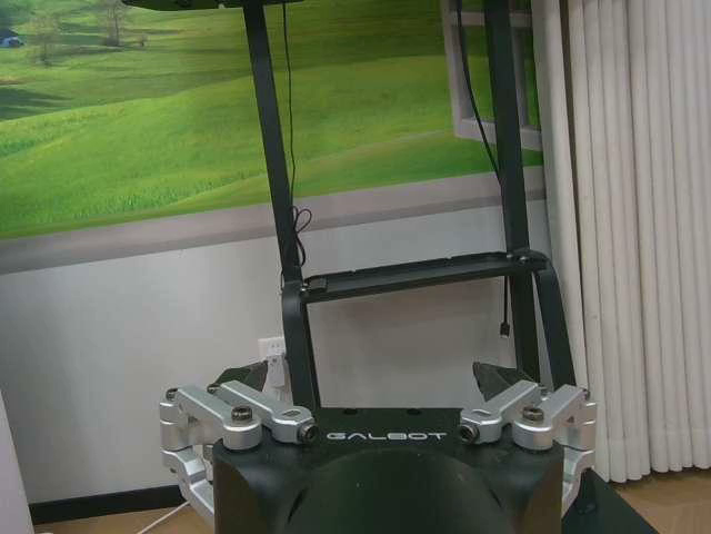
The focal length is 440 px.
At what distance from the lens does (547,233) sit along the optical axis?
108.6 centimetres

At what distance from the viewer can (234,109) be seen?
1.047m

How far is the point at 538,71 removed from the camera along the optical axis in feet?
3.181

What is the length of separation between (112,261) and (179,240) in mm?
180

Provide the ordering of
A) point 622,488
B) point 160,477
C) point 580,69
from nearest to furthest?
point 580,69 → point 622,488 → point 160,477

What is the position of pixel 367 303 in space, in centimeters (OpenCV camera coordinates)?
(4.2, 8.5, 111.0)

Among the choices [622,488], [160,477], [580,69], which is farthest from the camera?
[160,477]

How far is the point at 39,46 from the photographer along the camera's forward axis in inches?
40.21

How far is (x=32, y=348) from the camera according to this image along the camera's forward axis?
1.117 meters

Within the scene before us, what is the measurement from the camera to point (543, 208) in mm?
1084

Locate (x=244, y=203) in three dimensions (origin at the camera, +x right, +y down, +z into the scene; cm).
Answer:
(-26.2, -16.5, 107.7)

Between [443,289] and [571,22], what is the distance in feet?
2.114

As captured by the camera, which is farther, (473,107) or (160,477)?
(160,477)

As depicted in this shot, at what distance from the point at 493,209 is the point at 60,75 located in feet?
3.613

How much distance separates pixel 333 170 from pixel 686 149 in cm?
77.6

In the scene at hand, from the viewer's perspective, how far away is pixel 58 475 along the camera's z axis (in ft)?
3.821

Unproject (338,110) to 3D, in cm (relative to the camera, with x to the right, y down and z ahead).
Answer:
(-3.0, -38.5, 105.1)

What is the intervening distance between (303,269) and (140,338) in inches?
18.19

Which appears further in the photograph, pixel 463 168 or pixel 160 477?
pixel 160 477

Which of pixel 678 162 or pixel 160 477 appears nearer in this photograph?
pixel 678 162

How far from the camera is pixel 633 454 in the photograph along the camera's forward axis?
39.32 inches

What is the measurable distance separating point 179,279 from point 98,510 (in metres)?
0.679

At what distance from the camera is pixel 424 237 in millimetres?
1096
